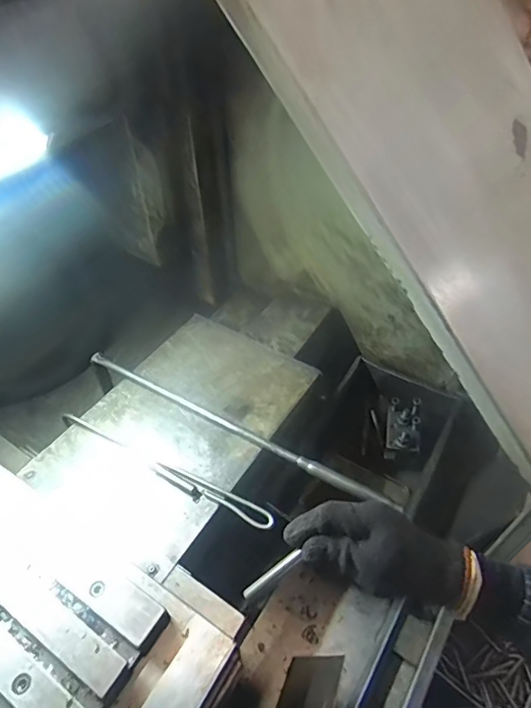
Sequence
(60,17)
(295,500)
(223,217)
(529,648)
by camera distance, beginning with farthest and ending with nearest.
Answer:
1. (223,217)
2. (295,500)
3. (60,17)
4. (529,648)

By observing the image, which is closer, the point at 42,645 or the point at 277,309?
the point at 42,645

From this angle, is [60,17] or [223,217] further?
[223,217]

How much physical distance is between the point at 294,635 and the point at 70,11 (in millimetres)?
964

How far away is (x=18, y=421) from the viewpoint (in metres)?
1.104

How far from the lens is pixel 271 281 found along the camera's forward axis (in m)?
1.097

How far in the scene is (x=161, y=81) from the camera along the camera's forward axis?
30.79 inches

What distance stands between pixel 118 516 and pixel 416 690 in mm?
462

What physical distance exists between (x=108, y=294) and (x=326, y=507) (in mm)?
845

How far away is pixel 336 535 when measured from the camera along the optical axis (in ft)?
1.428

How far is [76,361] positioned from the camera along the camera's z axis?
1.174 meters

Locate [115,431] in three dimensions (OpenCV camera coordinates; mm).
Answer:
(-242, 125, 767)

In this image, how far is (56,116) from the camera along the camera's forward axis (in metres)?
0.791

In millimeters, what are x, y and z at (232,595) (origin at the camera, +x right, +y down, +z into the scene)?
(-49, 357, 704)

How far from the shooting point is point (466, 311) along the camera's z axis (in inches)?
68.40

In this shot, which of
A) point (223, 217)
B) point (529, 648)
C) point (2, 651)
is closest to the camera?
point (529, 648)

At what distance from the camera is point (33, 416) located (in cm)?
111.4

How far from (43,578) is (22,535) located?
0.078m

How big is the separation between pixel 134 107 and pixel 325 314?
20.39 inches

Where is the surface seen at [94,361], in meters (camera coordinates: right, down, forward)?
(-0.308, 0.013, 0.858)

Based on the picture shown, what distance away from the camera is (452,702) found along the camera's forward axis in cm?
106.6

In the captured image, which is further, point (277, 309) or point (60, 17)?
point (277, 309)

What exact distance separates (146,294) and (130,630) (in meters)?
0.779
